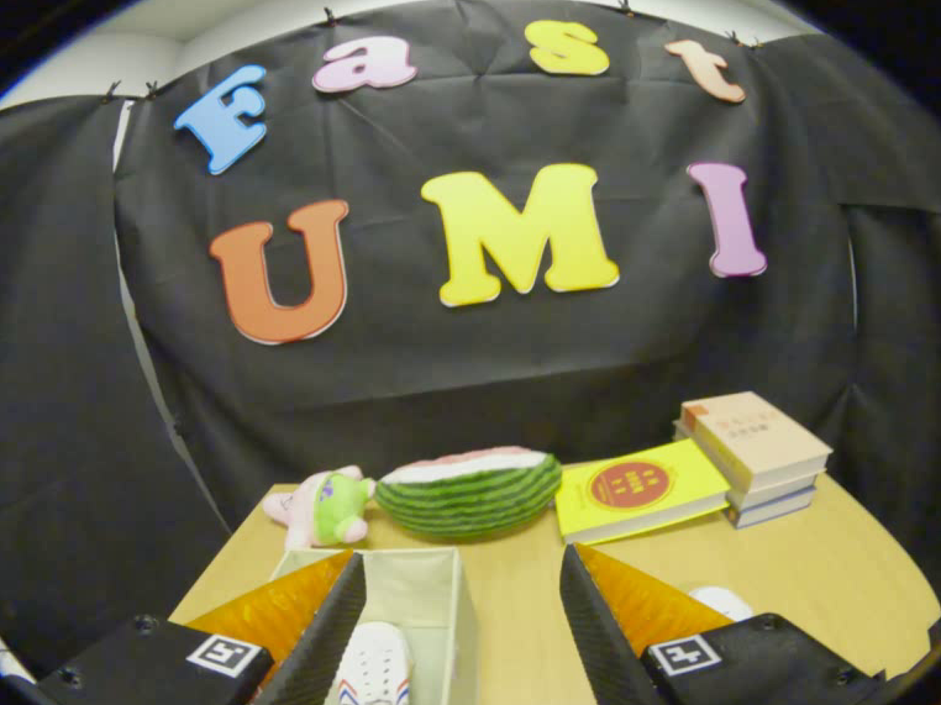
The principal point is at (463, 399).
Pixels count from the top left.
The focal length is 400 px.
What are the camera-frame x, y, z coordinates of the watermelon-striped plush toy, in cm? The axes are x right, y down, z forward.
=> -0.5, 15.8, 54.3
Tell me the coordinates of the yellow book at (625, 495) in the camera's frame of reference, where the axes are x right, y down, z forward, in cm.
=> 25.4, 17.7, 57.1
